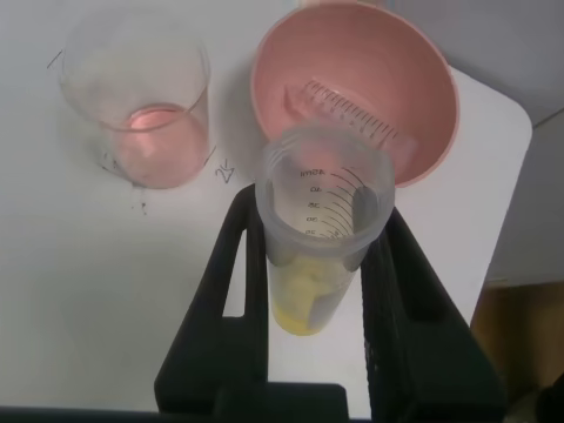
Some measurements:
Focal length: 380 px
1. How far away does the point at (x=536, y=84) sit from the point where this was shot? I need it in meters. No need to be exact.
approximately 0.36 m
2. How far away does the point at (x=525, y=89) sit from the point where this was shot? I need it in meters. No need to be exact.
approximately 0.37 m
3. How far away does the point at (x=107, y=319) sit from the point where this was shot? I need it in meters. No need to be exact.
approximately 0.27 m
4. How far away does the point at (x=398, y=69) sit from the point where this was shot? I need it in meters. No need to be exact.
approximately 0.31 m
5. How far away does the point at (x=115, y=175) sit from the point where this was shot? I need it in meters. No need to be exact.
approximately 0.30 m
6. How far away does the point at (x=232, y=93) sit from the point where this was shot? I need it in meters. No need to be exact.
approximately 0.33 m
